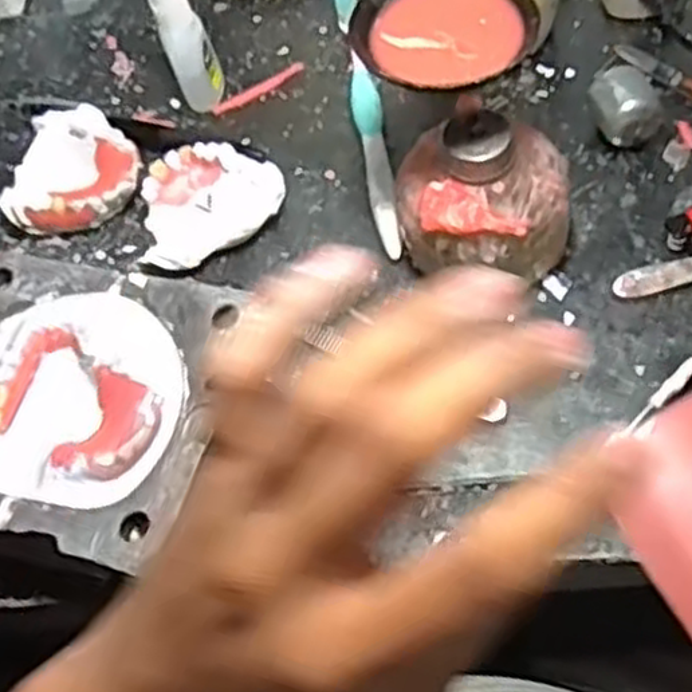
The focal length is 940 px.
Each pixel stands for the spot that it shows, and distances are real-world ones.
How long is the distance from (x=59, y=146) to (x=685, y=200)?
299mm

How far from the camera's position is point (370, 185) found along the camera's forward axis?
17.34 inches

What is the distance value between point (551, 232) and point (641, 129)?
0.280 ft

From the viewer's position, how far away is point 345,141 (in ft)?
1.538

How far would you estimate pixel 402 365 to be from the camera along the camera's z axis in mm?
212

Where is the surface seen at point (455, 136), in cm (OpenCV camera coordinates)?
(4.4, -8.4, 37.1)

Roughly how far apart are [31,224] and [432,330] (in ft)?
0.978

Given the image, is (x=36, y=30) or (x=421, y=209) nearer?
(x=421, y=209)

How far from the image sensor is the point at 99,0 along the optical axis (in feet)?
1.826

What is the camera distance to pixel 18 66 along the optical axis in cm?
53.9

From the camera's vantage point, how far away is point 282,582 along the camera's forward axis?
0.712 ft

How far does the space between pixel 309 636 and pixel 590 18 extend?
1.292ft

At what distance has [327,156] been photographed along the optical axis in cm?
46.9

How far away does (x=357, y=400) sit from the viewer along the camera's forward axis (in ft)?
0.688

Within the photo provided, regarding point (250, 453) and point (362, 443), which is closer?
point (362, 443)

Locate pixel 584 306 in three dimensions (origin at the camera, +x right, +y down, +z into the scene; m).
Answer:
(0.105, -0.017, 0.403)

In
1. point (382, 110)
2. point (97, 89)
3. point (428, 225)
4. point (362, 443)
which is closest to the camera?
point (362, 443)

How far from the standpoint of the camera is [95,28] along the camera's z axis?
0.543 meters

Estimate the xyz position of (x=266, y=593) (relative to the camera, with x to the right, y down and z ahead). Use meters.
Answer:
(-0.017, 0.056, 0.219)

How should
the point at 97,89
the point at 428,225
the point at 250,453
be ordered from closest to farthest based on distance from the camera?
the point at 250,453
the point at 428,225
the point at 97,89

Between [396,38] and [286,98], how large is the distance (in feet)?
0.469

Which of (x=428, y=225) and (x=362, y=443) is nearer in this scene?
(x=362, y=443)

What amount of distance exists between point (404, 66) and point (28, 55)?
27.5cm
